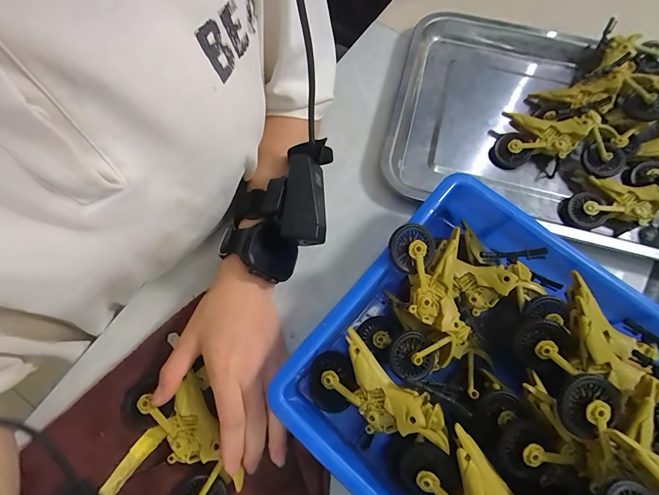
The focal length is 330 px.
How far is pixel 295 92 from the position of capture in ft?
0.953

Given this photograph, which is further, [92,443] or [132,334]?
[132,334]

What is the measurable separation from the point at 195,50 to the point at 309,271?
203 mm

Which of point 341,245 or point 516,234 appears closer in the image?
point 516,234

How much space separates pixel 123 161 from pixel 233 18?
0.105 metres

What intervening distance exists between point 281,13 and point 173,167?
0.453 ft

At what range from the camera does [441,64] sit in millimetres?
407

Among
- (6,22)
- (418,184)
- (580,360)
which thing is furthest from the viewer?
(418,184)

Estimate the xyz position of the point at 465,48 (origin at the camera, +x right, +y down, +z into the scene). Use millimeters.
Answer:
(170, -248, 417)

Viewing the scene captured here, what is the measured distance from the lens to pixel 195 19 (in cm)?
17.8

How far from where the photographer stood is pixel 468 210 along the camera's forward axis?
31.0 centimetres

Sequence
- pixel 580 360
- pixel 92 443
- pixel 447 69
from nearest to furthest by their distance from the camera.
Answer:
pixel 580 360 → pixel 92 443 → pixel 447 69

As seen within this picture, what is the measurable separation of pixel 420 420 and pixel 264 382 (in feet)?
0.391

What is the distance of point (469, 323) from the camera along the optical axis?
0.276 m

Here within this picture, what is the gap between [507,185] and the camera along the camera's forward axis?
36.6cm

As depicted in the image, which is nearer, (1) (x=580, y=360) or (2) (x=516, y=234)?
(1) (x=580, y=360)

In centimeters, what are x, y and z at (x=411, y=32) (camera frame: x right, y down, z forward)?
(9.8, -25.8, 40.1)

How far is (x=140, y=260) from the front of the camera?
242mm

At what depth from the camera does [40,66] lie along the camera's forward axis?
0.134 meters

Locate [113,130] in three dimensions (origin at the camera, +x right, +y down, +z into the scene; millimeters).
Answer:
(-110, -59, 169)

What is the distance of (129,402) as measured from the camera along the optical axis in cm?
27.0

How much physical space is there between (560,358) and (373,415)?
0.141m

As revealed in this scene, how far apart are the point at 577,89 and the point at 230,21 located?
37.7 centimetres
